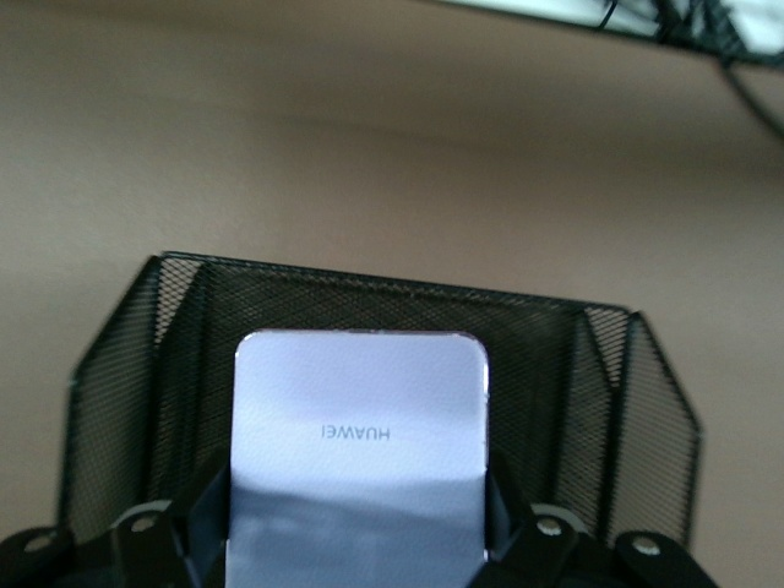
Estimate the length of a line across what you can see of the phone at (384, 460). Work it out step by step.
Physical span ≈ 7.3 cm
Endpoints: (230, 458), (486, 462)
Apparent span = √((486 - 230)² + (462 - 458)²) = 256 px
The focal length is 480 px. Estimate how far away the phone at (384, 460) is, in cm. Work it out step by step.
Distance from the camera = focal length · physical span / apparent span = 480 · 7.3 / 256 = 13.7 cm
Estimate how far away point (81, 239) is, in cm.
28.3
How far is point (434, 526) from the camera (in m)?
0.131
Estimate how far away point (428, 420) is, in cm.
13.4
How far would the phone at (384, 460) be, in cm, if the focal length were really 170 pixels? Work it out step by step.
Distance from the camera = focal length · physical span / apparent span = 170 · 7.3 / 256 = 4.8 cm
